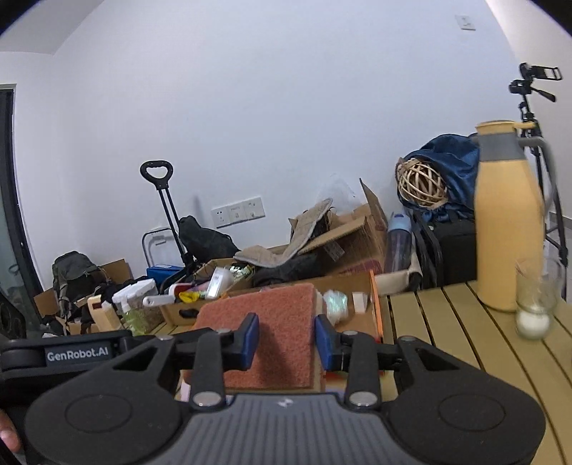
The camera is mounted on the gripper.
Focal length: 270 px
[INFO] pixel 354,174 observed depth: 98.1 cm
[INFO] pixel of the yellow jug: 508,222
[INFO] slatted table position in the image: 447,322
